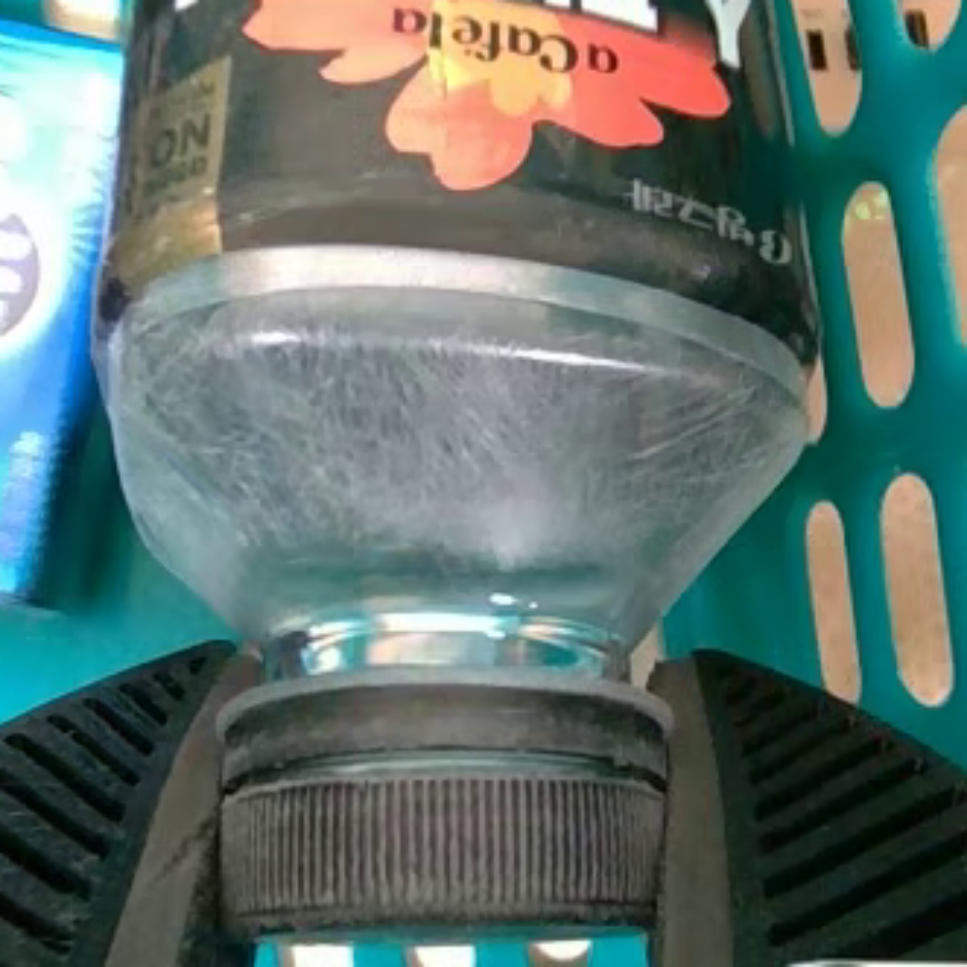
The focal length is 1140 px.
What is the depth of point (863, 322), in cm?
13.3
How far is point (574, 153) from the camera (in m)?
0.091
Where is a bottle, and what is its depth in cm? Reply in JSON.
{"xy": [460, 316], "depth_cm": 8.8}
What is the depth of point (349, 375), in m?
0.089
